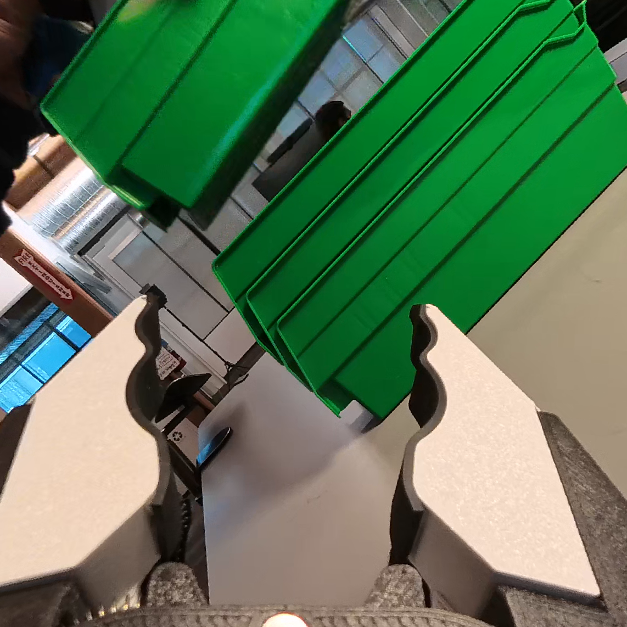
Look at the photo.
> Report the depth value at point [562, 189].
12.3 inches.
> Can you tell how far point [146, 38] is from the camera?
10.4 inches.
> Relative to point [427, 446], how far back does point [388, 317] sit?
7.9 inches.
